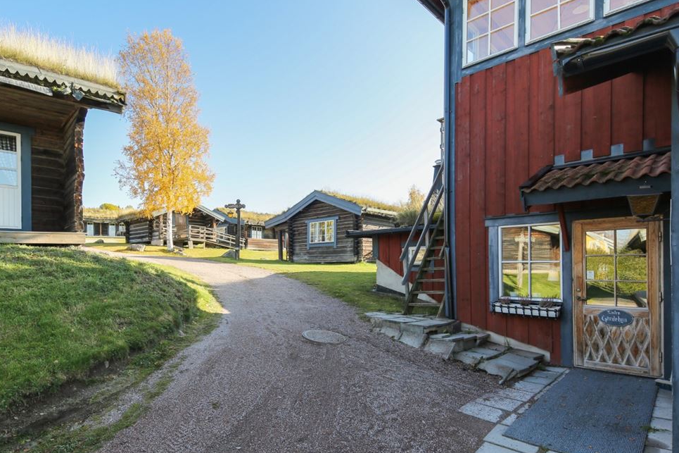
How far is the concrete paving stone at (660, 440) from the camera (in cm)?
352.9
